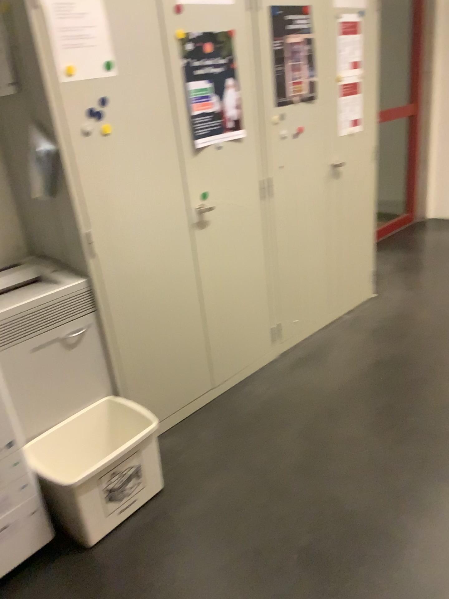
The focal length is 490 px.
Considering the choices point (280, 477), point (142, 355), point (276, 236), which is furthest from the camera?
point (276, 236)

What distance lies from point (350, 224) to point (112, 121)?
1.76 m

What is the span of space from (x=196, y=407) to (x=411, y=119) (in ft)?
11.7

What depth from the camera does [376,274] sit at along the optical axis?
145 inches

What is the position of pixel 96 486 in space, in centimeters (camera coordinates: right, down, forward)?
(-43, 65, 167)

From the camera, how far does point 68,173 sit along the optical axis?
1.71 m

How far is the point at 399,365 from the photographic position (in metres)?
2.56

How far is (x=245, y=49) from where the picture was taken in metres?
2.14

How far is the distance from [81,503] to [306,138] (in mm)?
1985

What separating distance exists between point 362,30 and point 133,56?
1588 millimetres

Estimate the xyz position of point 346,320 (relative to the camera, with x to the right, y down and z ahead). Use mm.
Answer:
(766, 172, 3088)

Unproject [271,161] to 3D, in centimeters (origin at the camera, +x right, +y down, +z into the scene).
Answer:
(23, -64, 242)

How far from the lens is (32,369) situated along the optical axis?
177 cm

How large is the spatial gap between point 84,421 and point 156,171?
1028 millimetres

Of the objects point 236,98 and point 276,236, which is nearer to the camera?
point 236,98

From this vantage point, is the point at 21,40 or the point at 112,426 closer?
the point at 21,40

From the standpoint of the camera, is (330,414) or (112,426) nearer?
(112,426)

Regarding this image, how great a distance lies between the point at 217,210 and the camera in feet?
7.32

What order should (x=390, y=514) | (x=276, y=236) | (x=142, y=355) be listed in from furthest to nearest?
(x=276, y=236), (x=142, y=355), (x=390, y=514)

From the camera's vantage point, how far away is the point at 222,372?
97.7 inches

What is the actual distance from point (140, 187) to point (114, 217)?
16 cm

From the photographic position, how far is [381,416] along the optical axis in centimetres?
219

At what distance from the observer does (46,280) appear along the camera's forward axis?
1868 mm
